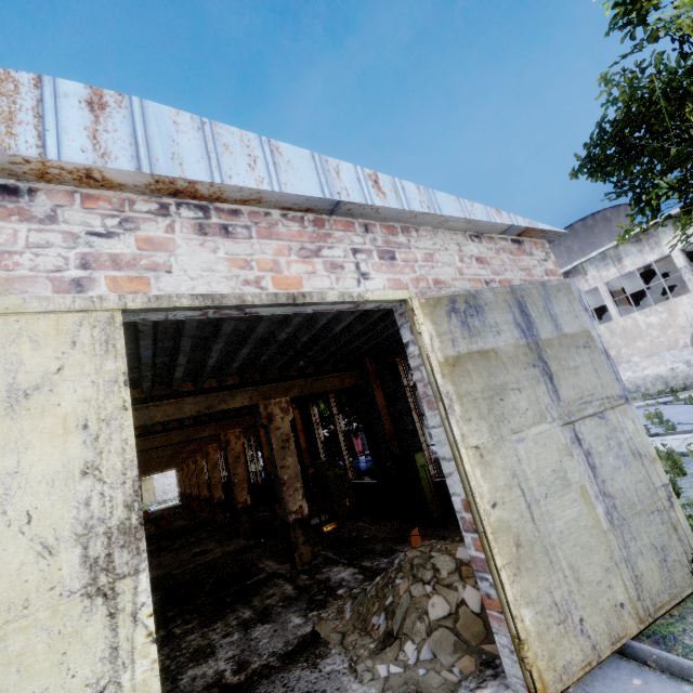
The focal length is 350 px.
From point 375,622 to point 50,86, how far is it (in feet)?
21.8

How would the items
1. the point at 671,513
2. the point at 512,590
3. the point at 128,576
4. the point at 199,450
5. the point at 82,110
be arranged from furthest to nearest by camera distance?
the point at 199,450 → the point at 671,513 → the point at 512,590 → the point at 82,110 → the point at 128,576

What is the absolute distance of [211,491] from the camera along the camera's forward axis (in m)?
18.2

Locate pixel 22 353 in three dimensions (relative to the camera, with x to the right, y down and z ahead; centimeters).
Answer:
(-202, 4, 216)

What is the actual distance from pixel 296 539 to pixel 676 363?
81.1 feet

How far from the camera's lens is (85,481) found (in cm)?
209

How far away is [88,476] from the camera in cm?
211

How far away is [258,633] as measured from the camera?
5.48m

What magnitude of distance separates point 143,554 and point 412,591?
387cm

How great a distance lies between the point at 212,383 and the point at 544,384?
701 centimetres

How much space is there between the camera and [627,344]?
74.6ft

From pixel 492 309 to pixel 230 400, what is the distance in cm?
660

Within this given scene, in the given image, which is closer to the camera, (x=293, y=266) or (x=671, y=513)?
(x=293, y=266)

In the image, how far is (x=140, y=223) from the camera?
2.79 metres

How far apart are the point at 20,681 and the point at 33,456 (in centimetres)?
109

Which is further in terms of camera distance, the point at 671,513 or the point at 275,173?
the point at 671,513

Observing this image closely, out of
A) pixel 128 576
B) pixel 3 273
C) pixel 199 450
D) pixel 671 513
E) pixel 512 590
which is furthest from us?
pixel 199 450

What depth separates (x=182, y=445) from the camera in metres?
18.3

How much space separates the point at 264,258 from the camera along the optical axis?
3221 mm

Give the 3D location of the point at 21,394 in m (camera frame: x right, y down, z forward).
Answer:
(-1.96, 0.29, 2.09)

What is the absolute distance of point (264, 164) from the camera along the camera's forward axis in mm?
3277

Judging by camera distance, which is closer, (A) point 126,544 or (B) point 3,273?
(A) point 126,544

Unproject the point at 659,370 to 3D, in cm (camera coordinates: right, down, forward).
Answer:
(1941, 151, 2145)
